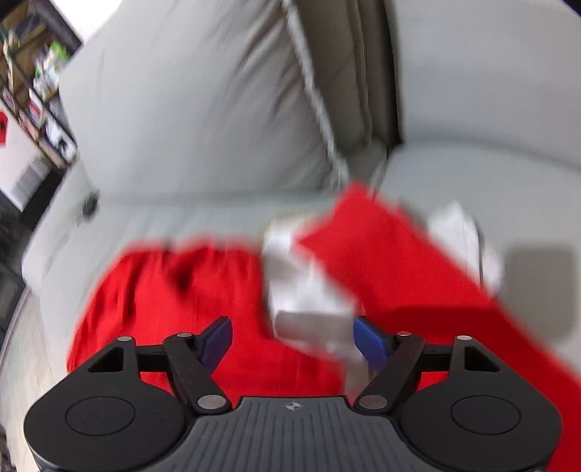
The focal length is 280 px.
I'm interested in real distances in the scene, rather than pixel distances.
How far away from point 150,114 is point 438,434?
1.516ft

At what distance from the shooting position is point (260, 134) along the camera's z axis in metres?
0.315

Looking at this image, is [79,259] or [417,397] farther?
[79,259]

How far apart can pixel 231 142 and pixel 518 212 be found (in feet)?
1.088

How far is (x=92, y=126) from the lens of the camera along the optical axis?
467 millimetres

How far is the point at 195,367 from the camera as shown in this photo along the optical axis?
0.072m

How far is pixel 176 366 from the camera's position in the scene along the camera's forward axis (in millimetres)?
72

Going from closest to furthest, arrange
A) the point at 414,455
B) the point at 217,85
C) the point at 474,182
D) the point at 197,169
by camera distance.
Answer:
the point at 414,455 < the point at 474,182 < the point at 217,85 < the point at 197,169

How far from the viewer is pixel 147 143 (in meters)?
0.410

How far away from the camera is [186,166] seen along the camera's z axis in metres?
0.395

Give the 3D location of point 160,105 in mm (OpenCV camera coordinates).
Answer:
(-186, -192, 338)

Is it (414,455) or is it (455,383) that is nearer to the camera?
(414,455)

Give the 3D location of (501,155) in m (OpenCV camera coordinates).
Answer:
(0.228, -0.095, 0.231)

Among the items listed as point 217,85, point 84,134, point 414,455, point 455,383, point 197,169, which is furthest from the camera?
point 84,134

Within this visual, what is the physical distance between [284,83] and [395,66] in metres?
0.201

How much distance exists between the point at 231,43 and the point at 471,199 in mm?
281

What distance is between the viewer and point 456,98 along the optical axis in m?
0.317

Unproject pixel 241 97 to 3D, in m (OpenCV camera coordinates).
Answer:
(-0.055, -0.157, 0.284)

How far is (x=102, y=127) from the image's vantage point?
1.477ft

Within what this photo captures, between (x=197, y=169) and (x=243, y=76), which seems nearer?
(x=243, y=76)

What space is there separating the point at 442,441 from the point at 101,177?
72.0 centimetres

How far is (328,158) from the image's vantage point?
0.305 meters
